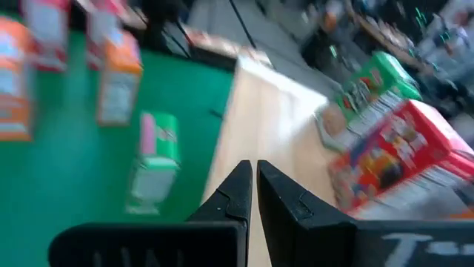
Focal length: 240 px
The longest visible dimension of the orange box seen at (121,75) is 5.6 inches.
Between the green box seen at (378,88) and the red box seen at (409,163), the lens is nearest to the red box.
